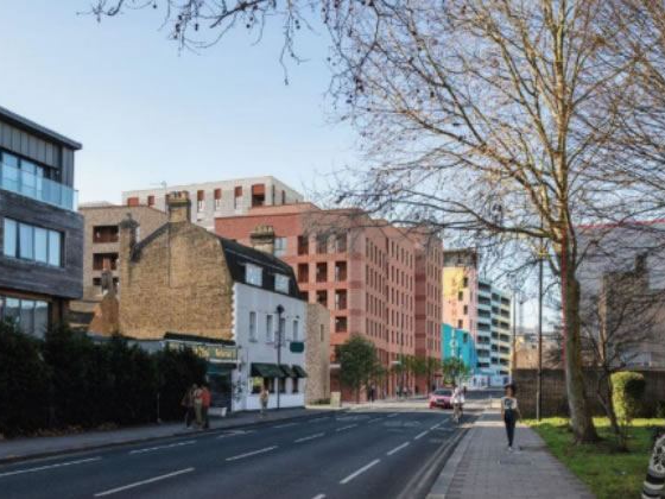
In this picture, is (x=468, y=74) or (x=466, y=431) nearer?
(x=468, y=74)

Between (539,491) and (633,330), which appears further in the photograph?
(633,330)

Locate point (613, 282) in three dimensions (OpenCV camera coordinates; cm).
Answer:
(904, 105, 2585)

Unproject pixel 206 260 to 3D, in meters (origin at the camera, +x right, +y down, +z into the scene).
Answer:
(-7.84, 0.70, 50.14)

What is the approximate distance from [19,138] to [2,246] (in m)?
5.60

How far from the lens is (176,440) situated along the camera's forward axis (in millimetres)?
27103

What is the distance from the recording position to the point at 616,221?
1470 centimetres

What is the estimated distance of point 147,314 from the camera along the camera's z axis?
170 feet

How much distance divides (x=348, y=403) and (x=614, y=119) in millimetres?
65322

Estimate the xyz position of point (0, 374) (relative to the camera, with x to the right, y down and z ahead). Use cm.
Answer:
(-1029, 388, 2515)

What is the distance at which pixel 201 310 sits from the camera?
50457mm

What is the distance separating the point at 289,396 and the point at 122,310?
1369 cm

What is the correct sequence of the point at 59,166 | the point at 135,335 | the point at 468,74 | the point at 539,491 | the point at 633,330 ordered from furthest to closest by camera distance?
the point at 135,335 → the point at 59,166 → the point at 633,330 → the point at 468,74 → the point at 539,491

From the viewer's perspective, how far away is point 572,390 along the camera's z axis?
2243 cm

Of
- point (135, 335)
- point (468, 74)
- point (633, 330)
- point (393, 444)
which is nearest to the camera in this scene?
point (468, 74)

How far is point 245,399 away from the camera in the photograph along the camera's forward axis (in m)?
49.7

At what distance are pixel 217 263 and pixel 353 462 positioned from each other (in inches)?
1244

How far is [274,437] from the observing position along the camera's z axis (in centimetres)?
2779

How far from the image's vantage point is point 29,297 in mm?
36025

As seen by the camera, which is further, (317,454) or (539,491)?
(317,454)

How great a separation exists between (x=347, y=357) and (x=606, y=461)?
202 ft

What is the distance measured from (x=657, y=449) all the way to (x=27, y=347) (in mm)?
24067

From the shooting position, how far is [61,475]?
15892 millimetres
